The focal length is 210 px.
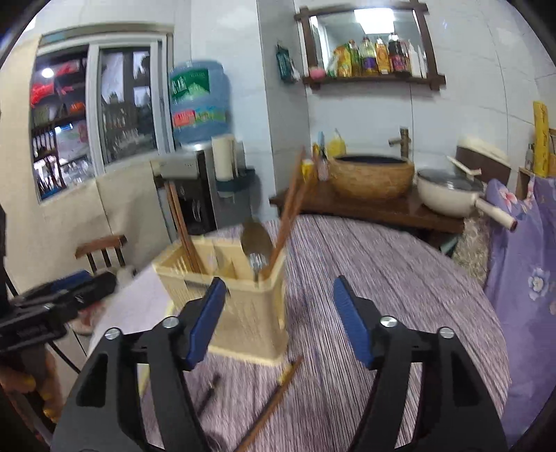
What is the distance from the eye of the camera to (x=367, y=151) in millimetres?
1027

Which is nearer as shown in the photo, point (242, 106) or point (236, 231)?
point (236, 231)

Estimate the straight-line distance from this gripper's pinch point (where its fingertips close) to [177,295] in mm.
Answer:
151

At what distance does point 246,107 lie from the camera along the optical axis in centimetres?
86.0

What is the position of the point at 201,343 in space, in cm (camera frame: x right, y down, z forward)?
(-3.2, 4.9, 7.5)

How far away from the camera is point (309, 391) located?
20.1cm

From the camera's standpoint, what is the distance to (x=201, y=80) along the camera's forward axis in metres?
0.697

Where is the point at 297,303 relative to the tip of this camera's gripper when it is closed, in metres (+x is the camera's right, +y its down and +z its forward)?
(0.031, 0.099, 0.220)

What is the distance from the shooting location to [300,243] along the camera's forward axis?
21.03 inches

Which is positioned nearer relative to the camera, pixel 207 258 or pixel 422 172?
pixel 207 258

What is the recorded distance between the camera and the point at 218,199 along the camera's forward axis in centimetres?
88.6

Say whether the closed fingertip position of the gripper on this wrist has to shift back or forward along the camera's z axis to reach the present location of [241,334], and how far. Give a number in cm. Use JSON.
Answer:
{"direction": "forward", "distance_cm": 9.2}

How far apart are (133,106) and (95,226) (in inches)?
24.99

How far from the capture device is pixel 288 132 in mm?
974

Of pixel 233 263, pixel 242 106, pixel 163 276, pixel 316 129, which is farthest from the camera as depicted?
pixel 316 129

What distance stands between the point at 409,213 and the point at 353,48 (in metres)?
0.853

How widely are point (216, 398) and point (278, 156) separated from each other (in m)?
0.917

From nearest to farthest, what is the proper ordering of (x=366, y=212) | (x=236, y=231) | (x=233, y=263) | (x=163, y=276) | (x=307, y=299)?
(x=163, y=276)
(x=233, y=263)
(x=307, y=299)
(x=236, y=231)
(x=366, y=212)

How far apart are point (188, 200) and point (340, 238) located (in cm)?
71.1

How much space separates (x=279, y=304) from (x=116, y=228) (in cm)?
93.0

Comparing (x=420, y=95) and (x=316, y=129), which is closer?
(x=420, y=95)

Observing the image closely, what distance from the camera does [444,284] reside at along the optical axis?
32.0 centimetres

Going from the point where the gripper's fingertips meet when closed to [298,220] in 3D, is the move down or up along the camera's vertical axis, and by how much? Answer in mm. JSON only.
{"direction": "up", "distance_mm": 49}

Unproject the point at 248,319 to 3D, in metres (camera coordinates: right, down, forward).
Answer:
(-0.030, 0.096, 0.201)

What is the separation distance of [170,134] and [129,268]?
2.343ft

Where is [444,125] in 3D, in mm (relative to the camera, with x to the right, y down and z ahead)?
(825, -493, 734)

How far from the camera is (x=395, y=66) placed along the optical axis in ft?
2.173
